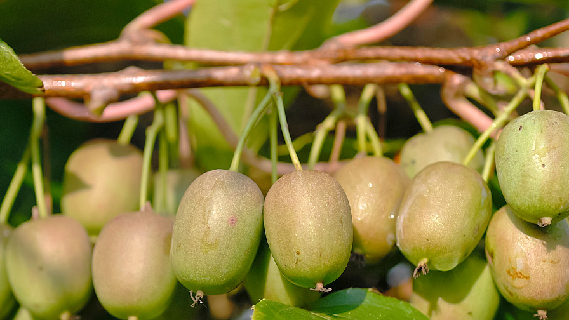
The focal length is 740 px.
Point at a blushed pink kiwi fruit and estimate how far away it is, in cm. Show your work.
Location: (216, 231)
Opposite edges: (200, 291), (234, 171)
Apparent size = √((234 - 200)² + (291 - 171)²) = 125 px
True size ≈ 2.6 cm
Distance = focal length · true size / apparent size = 740 · 2.6 / 125 = 15.4 cm
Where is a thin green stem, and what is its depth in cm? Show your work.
Location: (37, 155)
Opposite edges: (35, 98), (41, 217)
Apparent size = √((41 - 35)² + (217 - 98)²) = 119 px
True size ≈ 3.1 cm
Distance = focal length · true size / apparent size = 740 · 3.1 / 119 = 19.3 cm
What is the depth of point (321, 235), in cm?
15.0
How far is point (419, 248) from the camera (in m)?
0.160
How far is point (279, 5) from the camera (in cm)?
20.5
